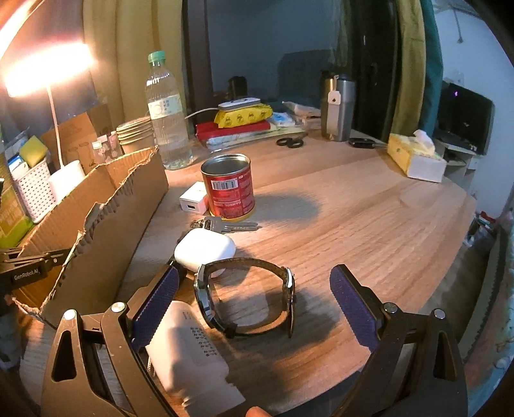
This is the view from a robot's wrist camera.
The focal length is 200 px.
How far back from the lens is the white pill bottle, in millimetres? Roughly is fine.
Answer:
79mm
How far back from the lens is the red tin can, in millimetres? Roughly is fine.
Answer:
199mm
How far back from the lens is the wooden table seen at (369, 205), in millimetres? Roughly is fine.
Answer:
227mm
How far back from the lens is the white earbud case, in millimetres? Roughly is fine.
Answer:
164mm
How far back from the lens is the wristwatch, in millimetres? Roughly is fine.
Answer:
148mm
How far back from the lens is the small white charger, in millimetres? Roughly is fine.
Answer:
232mm
Quick one: is the red tin can under 90mm wide? (Y/N)
Answer:
Y
